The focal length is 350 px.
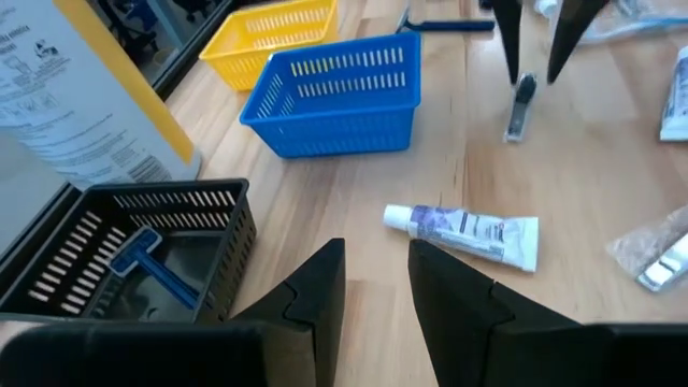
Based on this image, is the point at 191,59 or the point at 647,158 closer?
the point at 647,158

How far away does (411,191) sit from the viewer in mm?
281

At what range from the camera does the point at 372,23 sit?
18.80 inches

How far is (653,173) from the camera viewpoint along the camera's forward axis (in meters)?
0.243

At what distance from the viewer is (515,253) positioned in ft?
0.716

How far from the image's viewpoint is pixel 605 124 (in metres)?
0.279

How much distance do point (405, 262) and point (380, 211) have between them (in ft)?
0.164

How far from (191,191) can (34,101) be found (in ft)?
0.374

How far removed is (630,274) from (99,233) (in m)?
0.388

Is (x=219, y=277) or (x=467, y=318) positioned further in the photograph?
(x=219, y=277)

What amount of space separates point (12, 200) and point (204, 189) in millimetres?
2472

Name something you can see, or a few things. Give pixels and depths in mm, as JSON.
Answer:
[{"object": "blue razor", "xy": [156, 267], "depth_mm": 268}]

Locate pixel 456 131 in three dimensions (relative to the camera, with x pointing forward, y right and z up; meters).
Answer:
(0.312, 0.098, 0.059)

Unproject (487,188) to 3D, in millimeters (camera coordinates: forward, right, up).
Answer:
(266, 108, 6)

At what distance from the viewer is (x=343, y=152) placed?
1.053ft

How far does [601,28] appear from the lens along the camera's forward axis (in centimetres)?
35.7

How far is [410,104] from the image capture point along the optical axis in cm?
26.2

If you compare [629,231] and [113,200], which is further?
[113,200]
